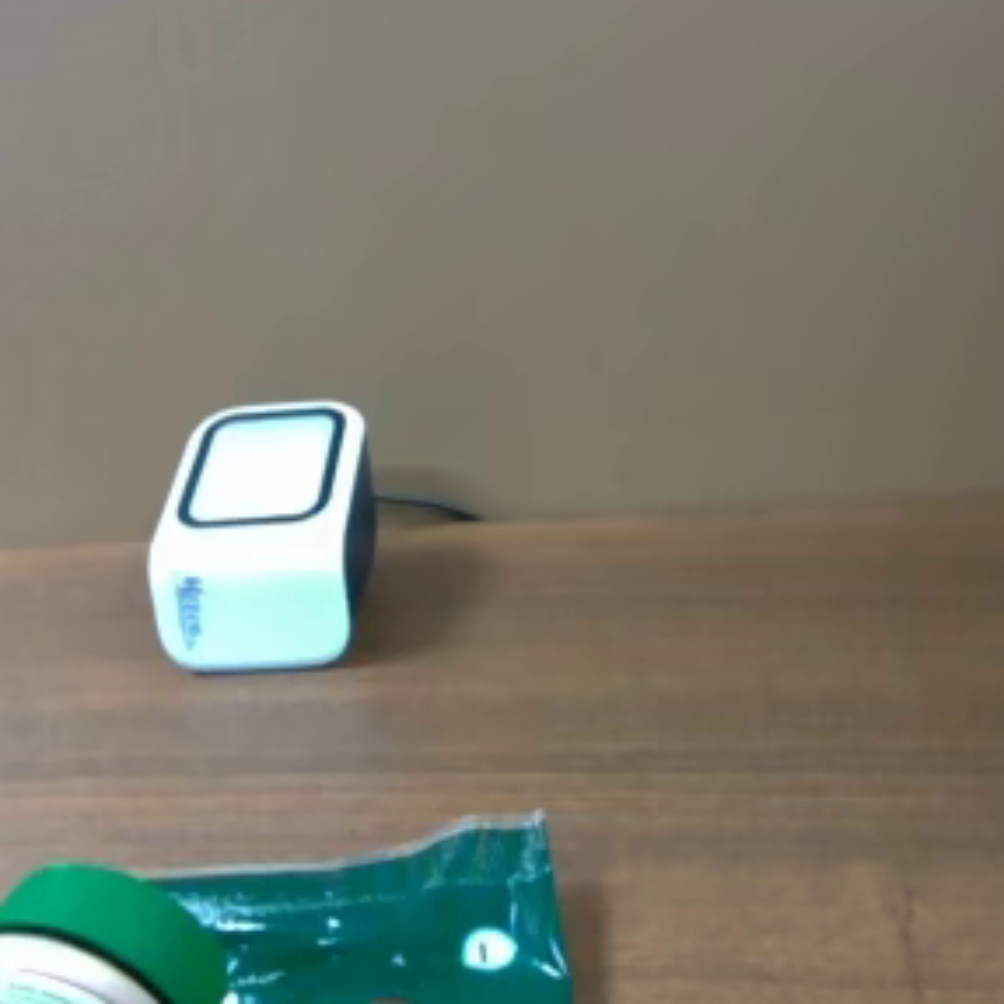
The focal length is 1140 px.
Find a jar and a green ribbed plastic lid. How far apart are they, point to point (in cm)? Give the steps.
Jar: pixel (106, 991), depth: about 26.5 cm
Green ribbed plastic lid: pixel (82, 904), depth: about 28.0 cm
Gap in the image plane: about 2.0 cm
Depth gap = 28.0 - 26.5 = 1.5 cm
Distance = sqrt(gap in the image plane^2 + depth gap^2) = sqrt(2.0^2 + 1.5^2) = 2.5 cm
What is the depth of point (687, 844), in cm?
38.6
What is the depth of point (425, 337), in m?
0.602
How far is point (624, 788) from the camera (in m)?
0.415
